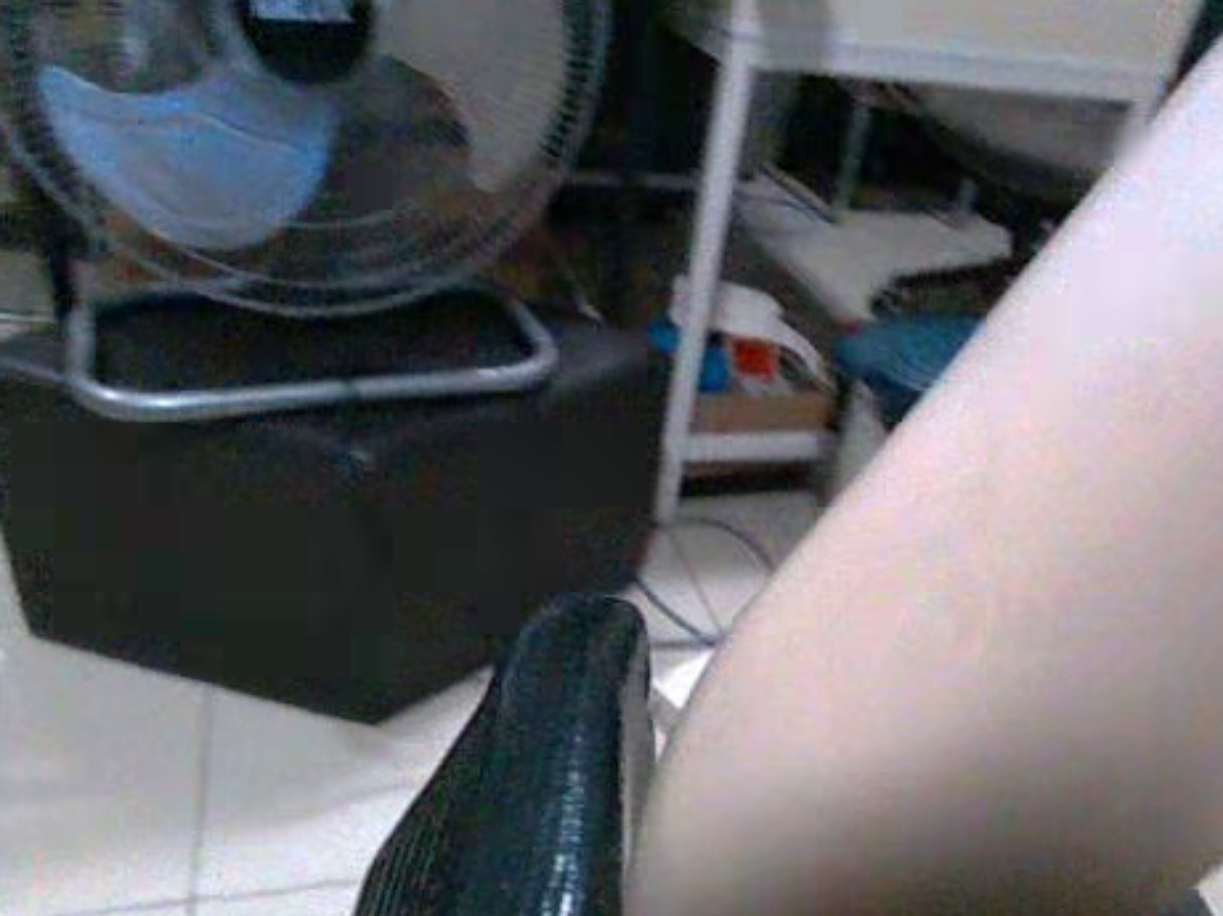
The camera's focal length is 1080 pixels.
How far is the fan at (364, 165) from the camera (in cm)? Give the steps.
True size ≈ 37.1 cm
Edges: (27, 165), (566, 165)
Size in pixels = 566 - 27 = 539 px
Depth = focal length × true size / size in pixels = 1080 × 37.1 / 539 = 74.3 cm
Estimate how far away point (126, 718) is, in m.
0.897
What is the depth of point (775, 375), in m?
1.252
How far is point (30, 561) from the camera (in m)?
0.908
